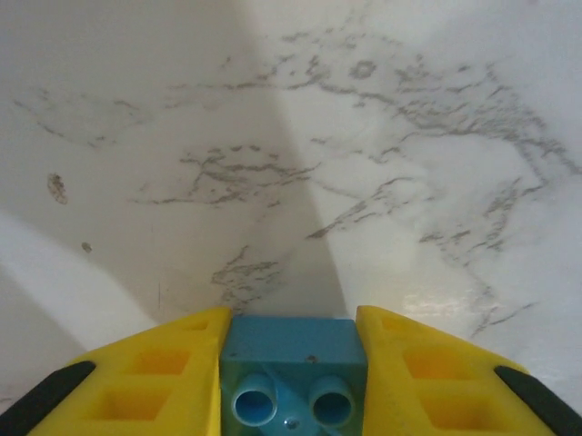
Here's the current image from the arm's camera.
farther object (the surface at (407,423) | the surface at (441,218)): surface at (441,218)
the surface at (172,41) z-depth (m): 0.079
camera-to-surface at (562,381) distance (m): 0.100
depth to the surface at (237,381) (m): 0.075
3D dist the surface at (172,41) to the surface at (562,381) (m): 0.136
